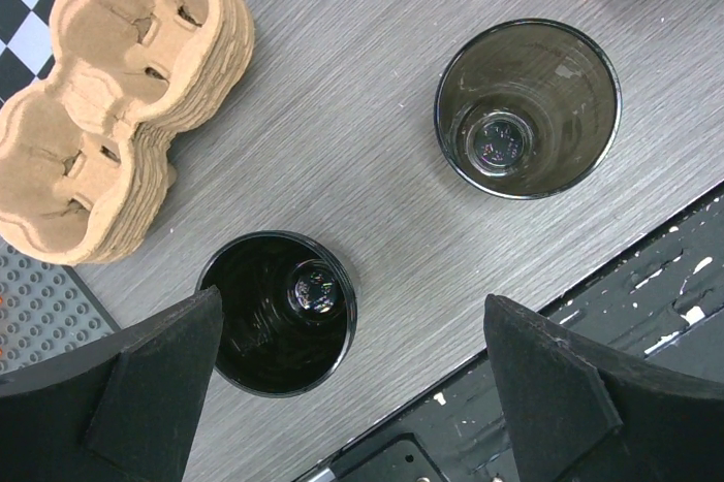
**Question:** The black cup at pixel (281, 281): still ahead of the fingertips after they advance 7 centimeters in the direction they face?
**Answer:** yes

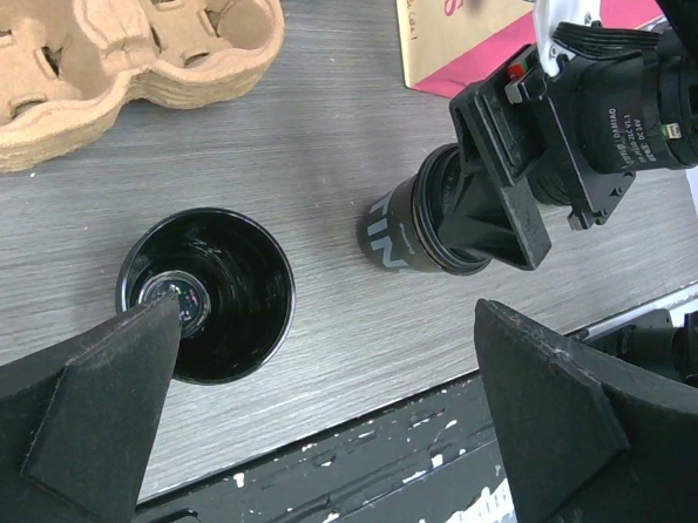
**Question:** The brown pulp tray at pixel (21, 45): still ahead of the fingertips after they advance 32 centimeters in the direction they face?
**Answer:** no

